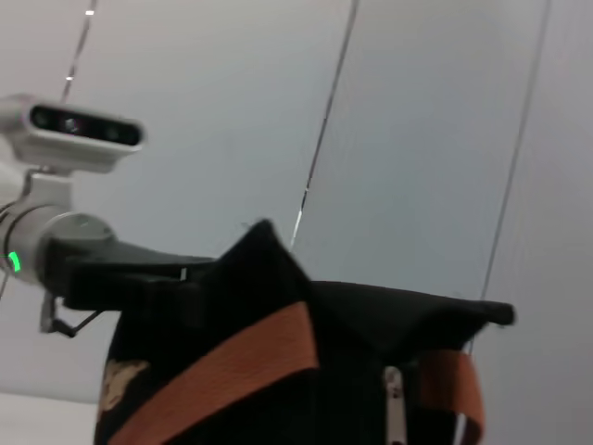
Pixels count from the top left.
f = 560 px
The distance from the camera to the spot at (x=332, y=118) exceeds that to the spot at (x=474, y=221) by 21 centimeters.
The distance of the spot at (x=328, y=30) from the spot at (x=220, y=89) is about 20 centimeters.
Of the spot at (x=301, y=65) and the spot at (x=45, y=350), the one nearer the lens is the spot at (x=45, y=350).
